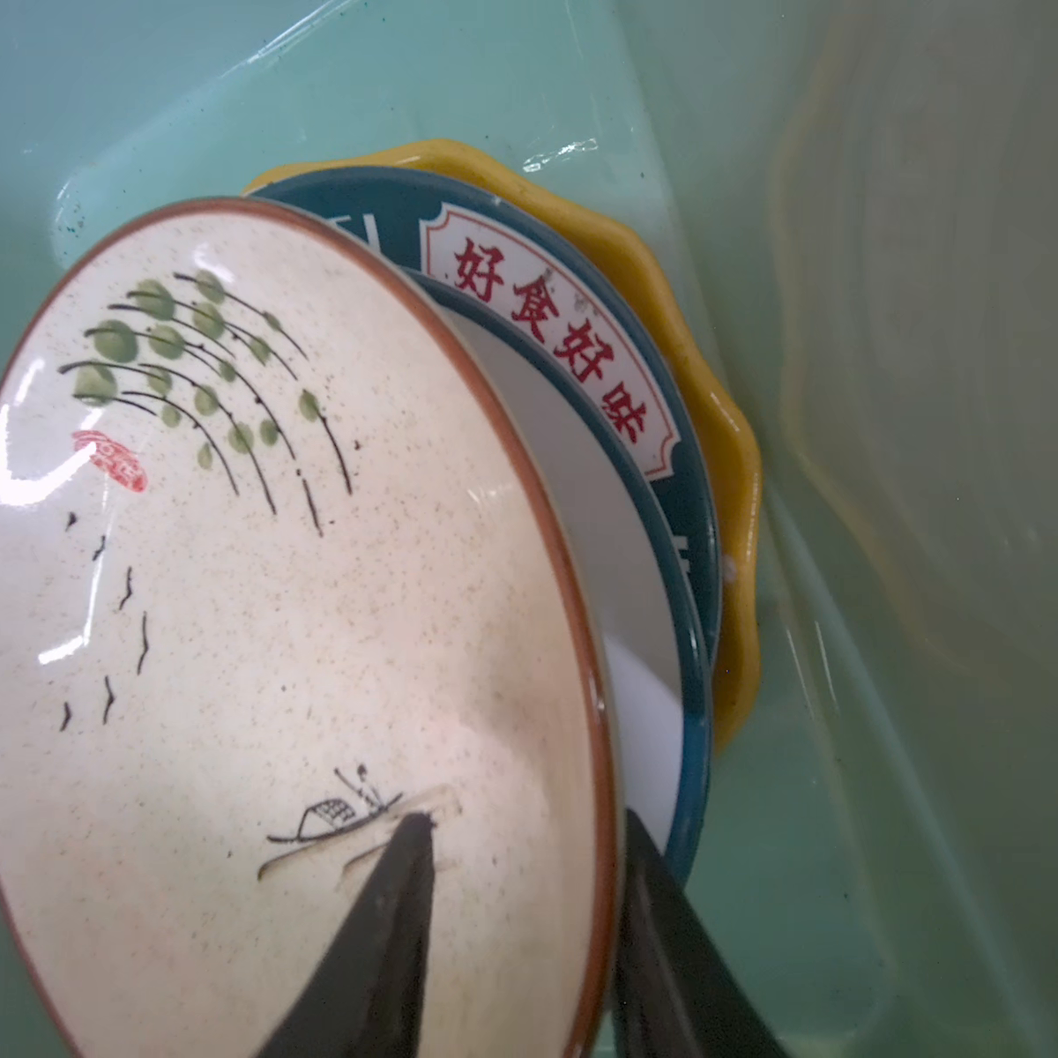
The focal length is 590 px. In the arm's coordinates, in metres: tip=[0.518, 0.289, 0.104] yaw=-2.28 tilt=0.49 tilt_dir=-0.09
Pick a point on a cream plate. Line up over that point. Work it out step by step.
Cream plate: pixel (279, 641)
Going straight down, the gripper lands at: (518, 822)
Gap right in the image ≈ -0.063 m
Gap up in the image ≈ 0.018 m
Image right, in the arm's axes = (cos(yaw), sin(yaw)) = (cos(-2.28), sin(-2.28)) = (-0.651, -0.759)
Image up, in the arm's axes = (-sin(yaw), cos(yaw)) = (0.759, -0.651)
Move = gap right × image right + gap up × image up = -0.063 × (-0.651, -0.759) + 0.018 × (0.759, -0.651) = (0.055, 0.036) m
Target = tip + move = (0.518, 0.289) + (0.055, 0.036) = (0.573, 0.325) m
Distance to move = √(0.055² + 0.036²) = 0.066 m
Lined up before the move (within 0.02 m)? 0.066 ≥ 0.02, so no
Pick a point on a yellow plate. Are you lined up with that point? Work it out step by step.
Yellow plate: pixel (614, 248)
Going straight down, the gripper lands at: (518, 822)
Gap right in the image ≈ 0.009 m
Gap up in the image ≈ 0.101 m
Image right, in the arm's axes = (cos(yaw), sin(yaw)) = (cos(-2.28), sin(-2.28)) = (-0.651, -0.759)
Image up, in the arm's axes = (-sin(yaw), cos(yaw)) = (0.759, -0.651)
Move = gap right × image right + gap up × image up = 0.009 × (-0.651, -0.759) + 0.101 × (0.759, -0.651) = (0.071, -0.073) m
Target = tip + move = (0.518, 0.289) + (0.071, -0.073) = (0.589, 0.216) m
Distance to move = √(0.071² + (-0.073)²) = 0.102 m
Lined up (within 0.02 m)? 0.102 ≥ 0.02, so no
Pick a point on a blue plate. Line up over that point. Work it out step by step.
Blue plate: pixel (437, 226)
Going straight down, the gripper lands at: (518, 822)
Gap right in the image ≈ -0.028 m
Gap up in the image ≈ 0.106 m
Image right, in the arm's axes = (cos(yaw), sin(yaw)) = (cos(-2.28), sin(-2.28)) = (-0.651, -0.759)
Image up, in the arm's axes = (-sin(yaw), cos(yaw)) = (0.759, -0.651)
Move = gap right × image right + gap up × image up = -0.028 × (-0.651, -0.759) + 0.106 × (0.759, -0.651) = (0.099, -0.048) m
Target = tip + move = (0.518, 0.289) + (0.099, -0.048) = (0.617, 0.241) m
Distance to move = √(0.099² + (-0.048)²) = 0.110 m
Lined up before the move (within 0.02 m)? 0.110 ≥ 0.02, so no
